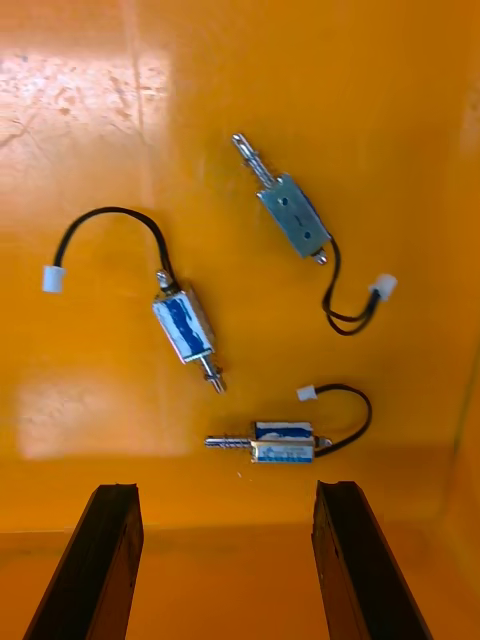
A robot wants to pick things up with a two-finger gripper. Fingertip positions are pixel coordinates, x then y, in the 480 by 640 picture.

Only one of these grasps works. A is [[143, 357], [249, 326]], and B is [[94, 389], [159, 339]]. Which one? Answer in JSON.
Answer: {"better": "A", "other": "misses"}

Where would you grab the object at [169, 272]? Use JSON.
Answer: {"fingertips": [[138, 320], [221, 287]]}

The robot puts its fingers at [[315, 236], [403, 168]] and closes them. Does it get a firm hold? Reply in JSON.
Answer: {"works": false, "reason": "finger_hits_object"}

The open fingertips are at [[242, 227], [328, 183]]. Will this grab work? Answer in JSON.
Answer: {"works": true}

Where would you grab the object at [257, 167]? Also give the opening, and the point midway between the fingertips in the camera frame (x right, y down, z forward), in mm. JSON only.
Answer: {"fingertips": [[243, 228], [320, 170]], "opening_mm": 37, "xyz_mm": [20, -44, 155]}

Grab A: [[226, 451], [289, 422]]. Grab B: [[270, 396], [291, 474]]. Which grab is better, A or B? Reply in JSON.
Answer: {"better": "B", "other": "too_narrow"}

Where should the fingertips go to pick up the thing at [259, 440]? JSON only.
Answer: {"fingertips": [[256, 465], [258, 406]]}

